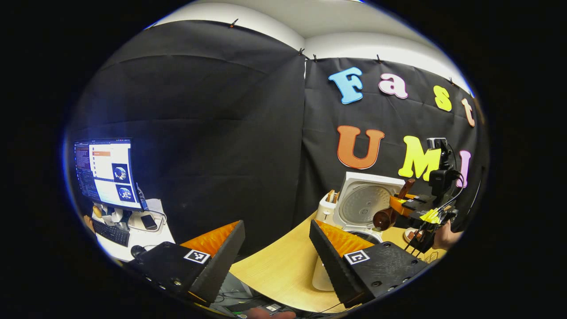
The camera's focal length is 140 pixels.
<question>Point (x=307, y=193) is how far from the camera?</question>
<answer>The depth of point (x=307, y=193) is 39.9 inches.</answer>
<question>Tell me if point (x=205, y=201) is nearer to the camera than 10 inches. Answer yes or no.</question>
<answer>no</answer>
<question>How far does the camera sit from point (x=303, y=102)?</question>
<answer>Along the camera's viewing axis, point (x=303, y=102) is 37.4 inches out.</answer>
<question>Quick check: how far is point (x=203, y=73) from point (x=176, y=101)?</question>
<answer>The segment joining point (x=203, y=73) and point (x=176, y=101) has a length of 7.6 inches.</answer>
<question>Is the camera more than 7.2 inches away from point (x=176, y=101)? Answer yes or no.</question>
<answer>yes</answer>
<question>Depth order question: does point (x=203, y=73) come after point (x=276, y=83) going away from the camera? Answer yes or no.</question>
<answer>no</answer>
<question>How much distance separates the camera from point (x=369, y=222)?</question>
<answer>The camera's distance to point (x=369, y=222) comes out to 16.0 inches.</answer>
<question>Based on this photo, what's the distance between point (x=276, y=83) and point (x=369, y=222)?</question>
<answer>Point (x=276, y=83) and point (x=369, y=222) are 37.6 inches apart.</answer>
